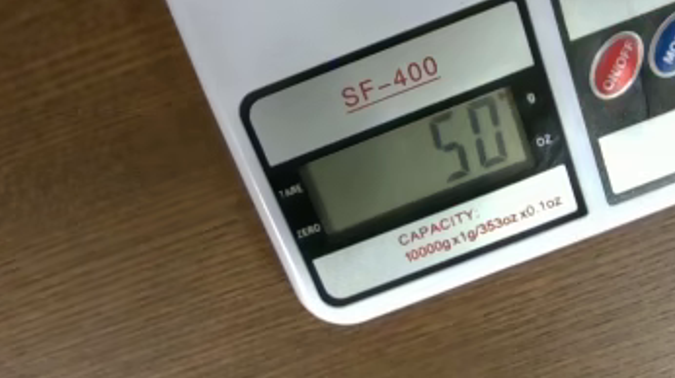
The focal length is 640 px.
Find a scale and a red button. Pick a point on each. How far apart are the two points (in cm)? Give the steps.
Scale: at (517, 45), depth ~ 14.5 cm
Red button: at (617, 61), depth ~ 14.7 cm
Difference across the image ~ 2.4 cm
Depth difference = 14.7 - 14.5 = 0.2 cm
Straight-line distance = sqrt(difference across the image**2 + depth difference**2) = sqrt(2.4**2 + 0.2**2) = 2.4 cm
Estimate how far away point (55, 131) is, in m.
0.166
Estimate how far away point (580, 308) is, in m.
0.176
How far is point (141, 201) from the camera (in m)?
0.169
